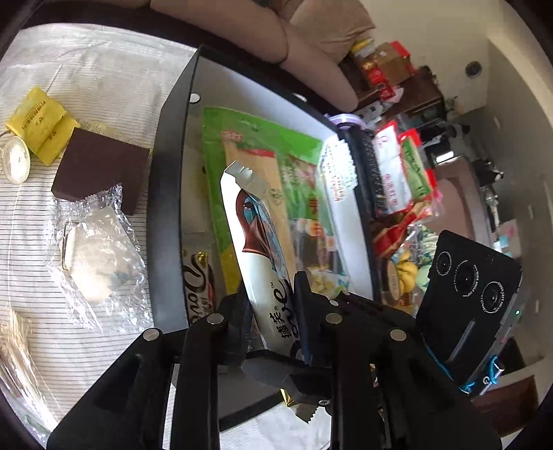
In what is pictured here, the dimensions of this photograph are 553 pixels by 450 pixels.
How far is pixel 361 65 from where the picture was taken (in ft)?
3.698

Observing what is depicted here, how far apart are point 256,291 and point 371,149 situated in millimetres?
402

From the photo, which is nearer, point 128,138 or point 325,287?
point 128,138

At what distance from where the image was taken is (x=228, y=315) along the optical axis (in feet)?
0.283

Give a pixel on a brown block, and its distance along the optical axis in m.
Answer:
[100, 166], 0.152 m

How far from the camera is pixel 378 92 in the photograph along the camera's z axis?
111.8 centimetres

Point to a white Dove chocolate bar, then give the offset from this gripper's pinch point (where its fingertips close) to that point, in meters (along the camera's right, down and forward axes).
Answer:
(258, 242), offset (-0.008, -0.025, -0.021)

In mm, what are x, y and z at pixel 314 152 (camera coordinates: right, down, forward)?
(65, -116, 336)

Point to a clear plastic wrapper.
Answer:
(93, 256)

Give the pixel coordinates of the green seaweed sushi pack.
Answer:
[266,156]

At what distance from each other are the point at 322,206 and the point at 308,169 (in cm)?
6.3

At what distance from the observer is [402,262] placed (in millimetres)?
470

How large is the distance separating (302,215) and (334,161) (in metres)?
0.137

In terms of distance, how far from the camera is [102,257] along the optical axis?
139 millimetres

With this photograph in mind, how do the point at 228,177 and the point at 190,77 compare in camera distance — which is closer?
the point at 228,177

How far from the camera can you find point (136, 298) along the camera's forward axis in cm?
16.1

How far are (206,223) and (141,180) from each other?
0.085 m

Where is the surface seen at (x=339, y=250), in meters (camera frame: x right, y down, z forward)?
(0.104, 0.043, 0.332)

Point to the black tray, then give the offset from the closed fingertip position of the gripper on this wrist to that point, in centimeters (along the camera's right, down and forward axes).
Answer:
(166, 194), offset (-7.7, -5.5, 0.7)

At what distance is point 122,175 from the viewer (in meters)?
0.167

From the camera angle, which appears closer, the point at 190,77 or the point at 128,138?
the point at 190,77

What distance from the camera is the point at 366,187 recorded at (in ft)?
1.175

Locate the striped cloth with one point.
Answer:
[31, 263]
